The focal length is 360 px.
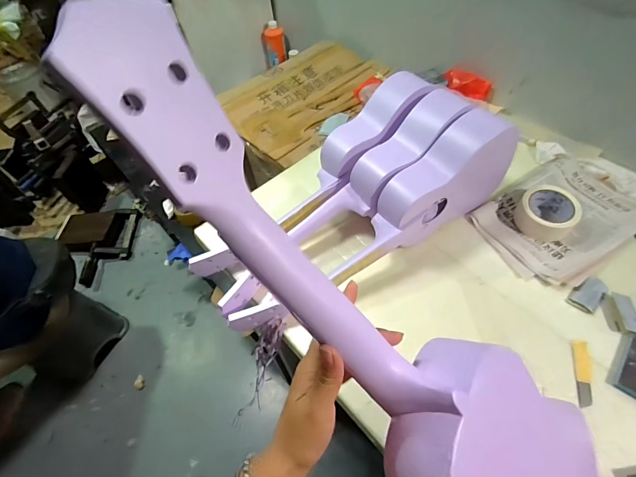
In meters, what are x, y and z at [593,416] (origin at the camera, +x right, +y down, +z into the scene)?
(0.391, 0.253, 0.503)

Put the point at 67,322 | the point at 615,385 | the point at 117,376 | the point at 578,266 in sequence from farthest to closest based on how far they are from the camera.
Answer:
the point at 117,376, the point at 67,322, the point at 578,266, the point at 615,385

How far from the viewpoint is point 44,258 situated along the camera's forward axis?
3.621 feet

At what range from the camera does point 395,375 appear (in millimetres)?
284

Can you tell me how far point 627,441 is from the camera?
0.48 metres

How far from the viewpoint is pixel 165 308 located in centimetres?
145.0

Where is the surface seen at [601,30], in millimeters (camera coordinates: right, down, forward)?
(603, -441, 753)

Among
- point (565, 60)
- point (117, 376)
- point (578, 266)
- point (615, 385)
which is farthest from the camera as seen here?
point (117, 376)

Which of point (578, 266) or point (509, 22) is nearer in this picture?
point (578, 266)

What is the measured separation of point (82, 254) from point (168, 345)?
0.59 metres

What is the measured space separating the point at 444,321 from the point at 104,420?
1246 mm

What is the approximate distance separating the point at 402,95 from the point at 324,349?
55.6cm

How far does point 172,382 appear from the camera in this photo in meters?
1.30

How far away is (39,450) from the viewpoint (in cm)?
119.6

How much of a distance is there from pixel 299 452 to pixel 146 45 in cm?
27.6

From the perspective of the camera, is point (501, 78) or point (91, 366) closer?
point (501, 78)

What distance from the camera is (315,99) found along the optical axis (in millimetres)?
1056

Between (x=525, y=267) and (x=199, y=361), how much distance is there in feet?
3.79

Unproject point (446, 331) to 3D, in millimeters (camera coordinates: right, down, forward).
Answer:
(219, 159, 605)

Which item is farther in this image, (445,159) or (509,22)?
(509,22)

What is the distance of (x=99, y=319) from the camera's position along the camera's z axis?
1.30 metres

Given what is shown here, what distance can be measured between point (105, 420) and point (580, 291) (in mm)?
1449

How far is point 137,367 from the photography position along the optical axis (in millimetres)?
1322
